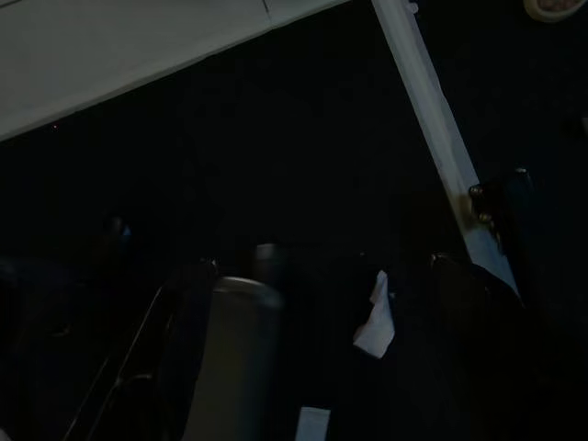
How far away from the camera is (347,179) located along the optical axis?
1.458 ft

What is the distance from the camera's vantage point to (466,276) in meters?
0.088

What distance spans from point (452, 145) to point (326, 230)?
18.2 centimetres

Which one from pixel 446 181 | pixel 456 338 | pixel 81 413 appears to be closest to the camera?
pixel 81 413

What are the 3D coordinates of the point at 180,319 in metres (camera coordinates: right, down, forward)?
(-0.023, 0.020, 0.074)

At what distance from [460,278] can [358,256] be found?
0.368 metres

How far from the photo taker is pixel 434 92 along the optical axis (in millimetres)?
438

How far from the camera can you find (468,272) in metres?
0.088

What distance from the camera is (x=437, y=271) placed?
3.99 inches

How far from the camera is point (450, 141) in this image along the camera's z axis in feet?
1.394

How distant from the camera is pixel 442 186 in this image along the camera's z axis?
1.398 feet

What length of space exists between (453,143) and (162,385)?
42.9 centimetres

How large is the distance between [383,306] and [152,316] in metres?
0.347

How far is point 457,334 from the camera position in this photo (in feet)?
0.292

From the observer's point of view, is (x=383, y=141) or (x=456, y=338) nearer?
(x=456, y=338)

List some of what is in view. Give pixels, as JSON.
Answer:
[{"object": "white scrap", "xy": [372, 326]}]

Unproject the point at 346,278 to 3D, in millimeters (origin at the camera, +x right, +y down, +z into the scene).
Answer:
(62, 75, 443)
